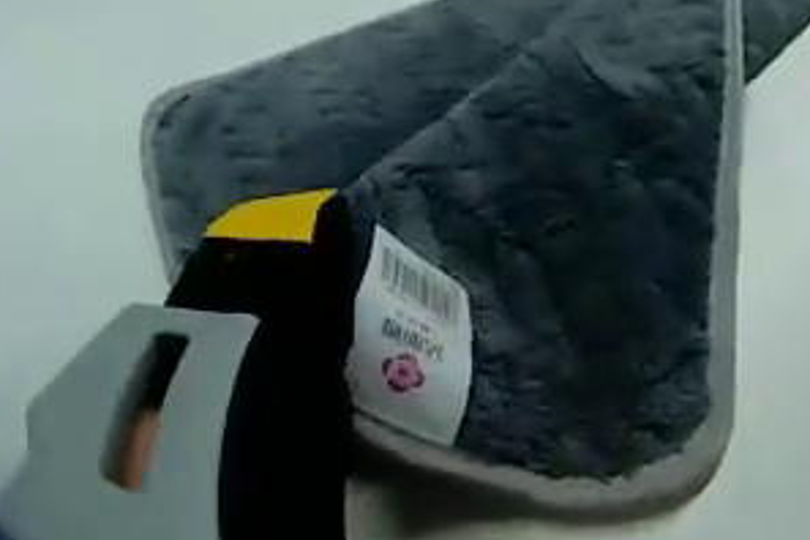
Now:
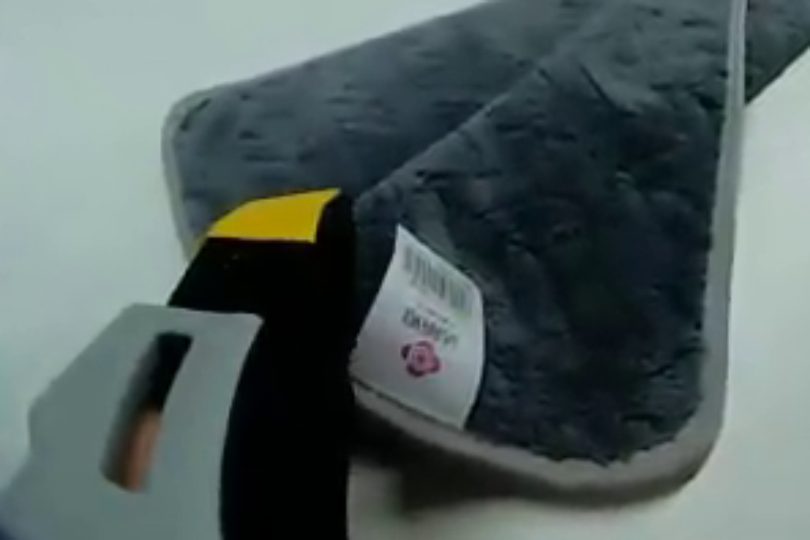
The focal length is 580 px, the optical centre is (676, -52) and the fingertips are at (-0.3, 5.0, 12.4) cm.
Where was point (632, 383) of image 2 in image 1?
[635, 390]
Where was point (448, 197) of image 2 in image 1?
[432, 192]
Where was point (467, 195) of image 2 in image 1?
[453, 188]
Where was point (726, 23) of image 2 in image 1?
[722, 0]
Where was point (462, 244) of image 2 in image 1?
[449, 241]
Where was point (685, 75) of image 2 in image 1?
[683, 55]
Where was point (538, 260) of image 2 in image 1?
[531, 257]
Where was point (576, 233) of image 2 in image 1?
[571, 226]
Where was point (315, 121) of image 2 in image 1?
[296, 114]
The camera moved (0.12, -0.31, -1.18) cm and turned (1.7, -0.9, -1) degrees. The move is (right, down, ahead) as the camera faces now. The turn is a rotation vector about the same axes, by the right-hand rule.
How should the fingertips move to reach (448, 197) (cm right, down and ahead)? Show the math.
Match in image 1: (432, 192)
Lens distortion: too large to triangulate
Depth by eye: about 16.8 cm
Right of the camera: about -7.5 cm
Down from the camera: about 8.2 cm
Offset = (right, down, depth) - fingertips = (-7.5, 8.2, 16.8) - (-0.3, 5.0, 12.4) = (-7.2, 3.2, 4.4) cm
Between the fingers? no
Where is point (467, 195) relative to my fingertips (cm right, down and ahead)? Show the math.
Match in image 1: (453, 188)
Lens distortion: too large to triangulate
Depth by eye: about 17.2 cm
Right of the camera: about -7.0 cm
Down from the camera: about 8.2 cm
Offset = (right, down, depth) - fingertips = (-7.0, 8.2, 17.2) - (-0.3, 5.0, 12.4) = (-6.7, 3.2, 4.8) cm
Between the fingers? no
